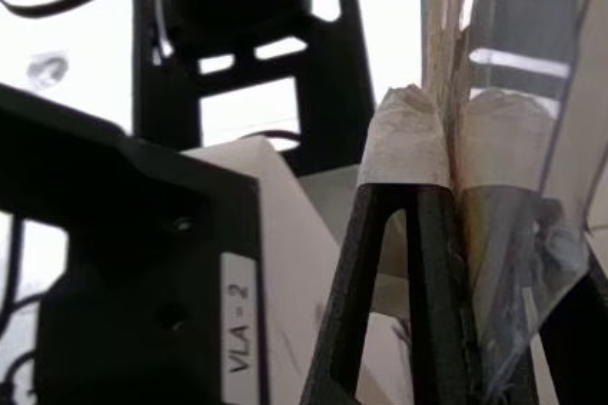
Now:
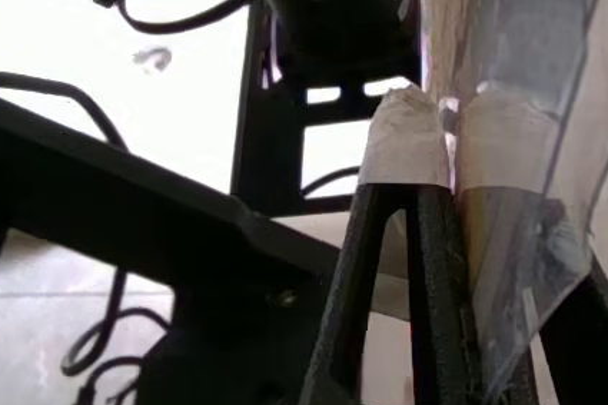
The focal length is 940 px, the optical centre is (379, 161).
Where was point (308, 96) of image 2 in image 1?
[200, 67]
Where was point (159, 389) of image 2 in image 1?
[59, 329]
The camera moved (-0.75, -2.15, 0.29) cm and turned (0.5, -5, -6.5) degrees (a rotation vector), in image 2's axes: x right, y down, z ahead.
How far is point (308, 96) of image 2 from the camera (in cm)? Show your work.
Match in image 1: (200, 67)
Lens distortion: small
Corrected for the turn = (200, 67) rotated by (-0.5, 5, 6.5) degrees = (295, 62)
Parallax in y = 62 - 96 = -34 px
Pixels from centre = 62 - 161 = -99 px
Depth = (focal length * move down - pixels from centre * move ahead) / parallax = (940 * (-2.15) - (-99) * 0.29) / (-34) = (-2021 - (-28.71)) / (-34) = -1992.29 / (-34) = 58.6 cm
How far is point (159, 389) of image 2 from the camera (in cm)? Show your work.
Match in image 1: (59, 329)
Lens distortion: small
Corrected for the turn = (59, 329) rotated by (-0.5, 5, 6.5) degrees = (131, 301)
Parallax in y = 301 - 389 = -88 px
Pixels from centre = 301 - 161 = 140 px
Depth = (focal length * move down - pixels from centre * move ahead) / parallax = (940 * (-2.15) - 140 * 0.29) / (-88) = (-2021 - 40.6) / (-88) = -2061.6 / (-88) = 23.4 cm
